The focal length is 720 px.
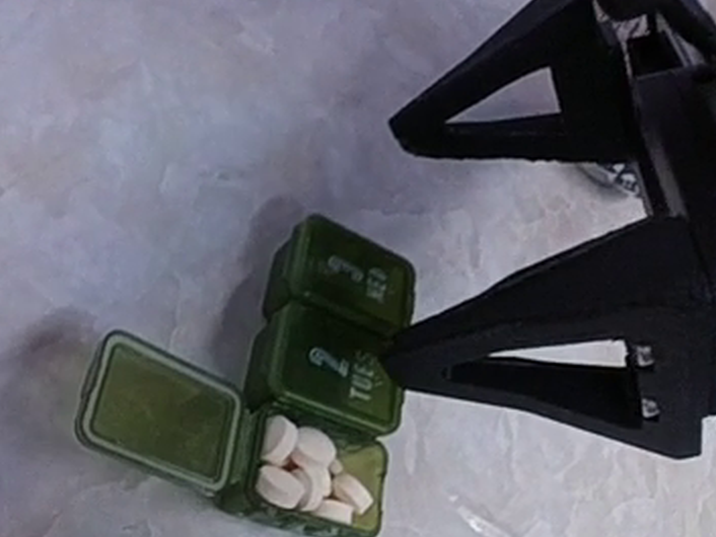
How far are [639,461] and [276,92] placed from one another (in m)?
0.214

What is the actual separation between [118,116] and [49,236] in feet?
0.162

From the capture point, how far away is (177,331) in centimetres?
19.5

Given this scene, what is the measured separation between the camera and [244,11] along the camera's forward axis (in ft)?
0.873

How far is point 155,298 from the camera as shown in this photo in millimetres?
195

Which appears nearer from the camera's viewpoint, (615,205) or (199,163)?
(199,163)

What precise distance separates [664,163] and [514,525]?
0.144 m

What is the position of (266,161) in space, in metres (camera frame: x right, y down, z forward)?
(-0.031, -0.036, 0.240)

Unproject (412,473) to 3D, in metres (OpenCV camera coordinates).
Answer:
(0.017, 0.064, 0.219)

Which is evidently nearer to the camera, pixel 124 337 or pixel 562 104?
pixel 124 337

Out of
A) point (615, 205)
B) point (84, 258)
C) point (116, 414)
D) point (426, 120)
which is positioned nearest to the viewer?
point (116, 414)

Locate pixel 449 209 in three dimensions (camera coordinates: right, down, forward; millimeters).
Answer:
(36, -23, 282)

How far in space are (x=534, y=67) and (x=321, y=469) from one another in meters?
0.124

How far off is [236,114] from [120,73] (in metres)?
0.042

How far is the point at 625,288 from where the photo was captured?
136mm

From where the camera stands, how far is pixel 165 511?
0.171 metres

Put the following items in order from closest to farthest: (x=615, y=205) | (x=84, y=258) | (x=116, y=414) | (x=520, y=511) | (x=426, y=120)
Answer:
(x=116, y=414) → (x=84, y=258) → (x=426, y=120) → (x=520, y=511) → (x=615, y=205)

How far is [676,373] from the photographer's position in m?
0.141

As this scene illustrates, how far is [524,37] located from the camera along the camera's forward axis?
0.621 ft

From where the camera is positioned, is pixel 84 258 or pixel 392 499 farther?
pixel 392 499

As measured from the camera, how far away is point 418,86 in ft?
1.009

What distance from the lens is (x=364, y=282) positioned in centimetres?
20.5

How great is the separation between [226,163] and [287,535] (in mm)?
118
